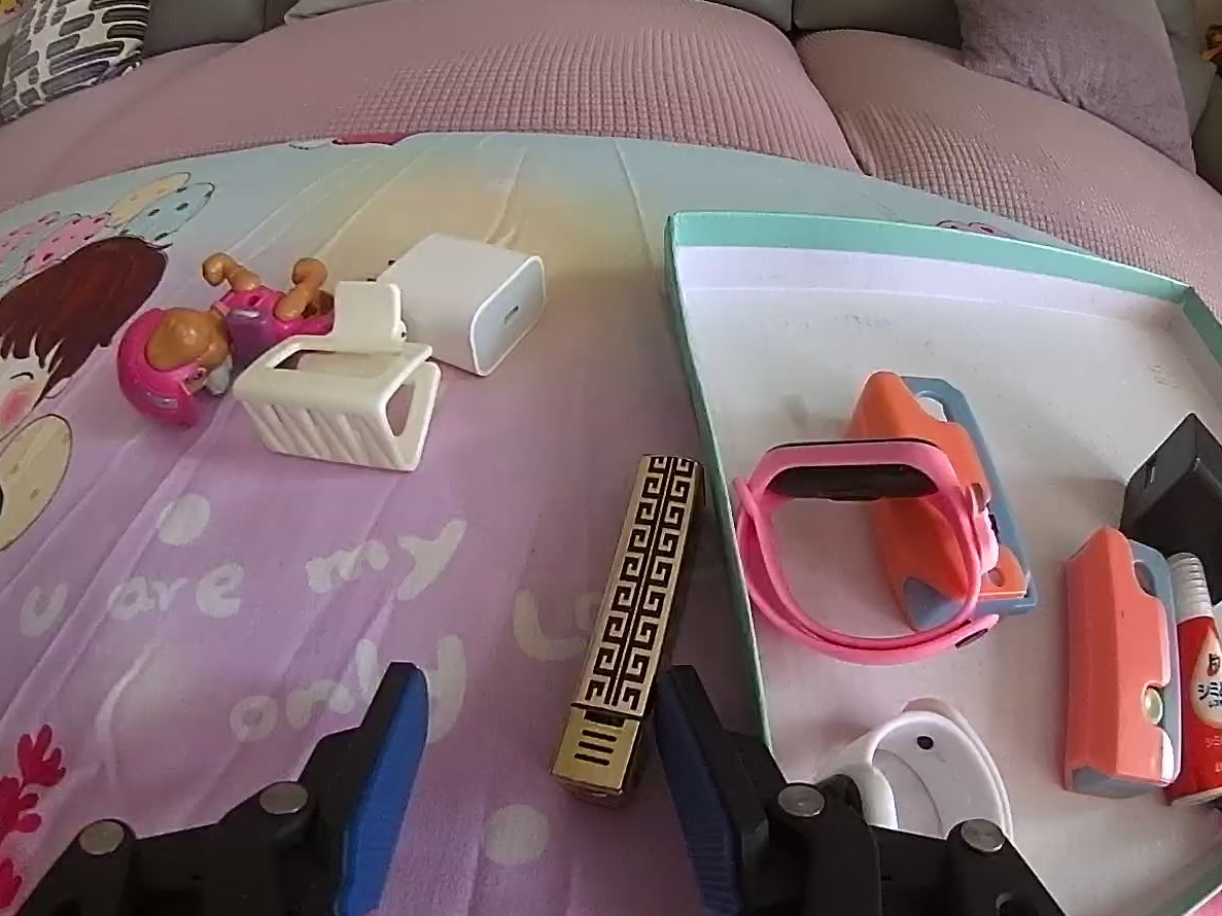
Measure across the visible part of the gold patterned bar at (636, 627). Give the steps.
Real span ~ 1.5 cm
Edge pixels: (597, 616), (668, 636)
Span in the image = sqrt((668 - 597)**2 + (636 - 616)**2) = 74 px
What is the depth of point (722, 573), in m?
0.152
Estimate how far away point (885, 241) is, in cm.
18.7
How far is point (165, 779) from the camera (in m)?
0.130
